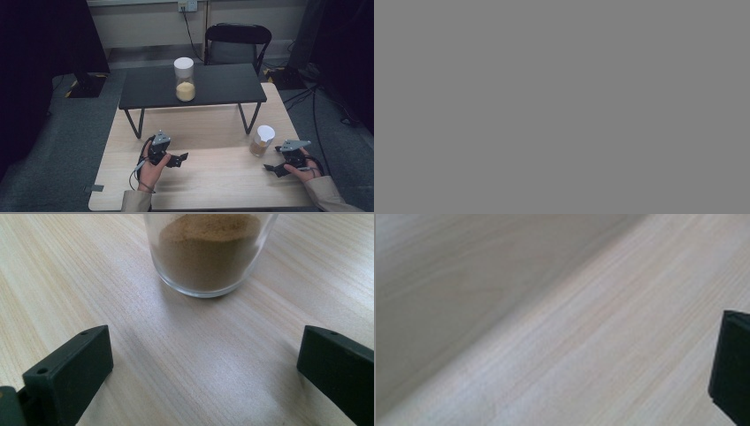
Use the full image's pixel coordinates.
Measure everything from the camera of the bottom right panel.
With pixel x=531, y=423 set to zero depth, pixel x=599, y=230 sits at 3.2 inches.
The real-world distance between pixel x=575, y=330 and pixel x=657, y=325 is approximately 1.9 inches.
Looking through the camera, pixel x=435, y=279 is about 7.3 inches away.
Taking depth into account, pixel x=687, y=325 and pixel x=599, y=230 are 3.0 inches apart.
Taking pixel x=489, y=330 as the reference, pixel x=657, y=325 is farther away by 1.4 inches.
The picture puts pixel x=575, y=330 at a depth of 7.7 inches.
